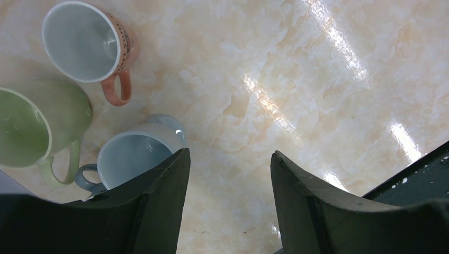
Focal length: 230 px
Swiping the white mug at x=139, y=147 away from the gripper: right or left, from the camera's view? Left.
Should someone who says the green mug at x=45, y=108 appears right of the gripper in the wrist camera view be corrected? Yes.
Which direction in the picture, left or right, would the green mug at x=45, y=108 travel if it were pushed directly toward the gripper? Right.
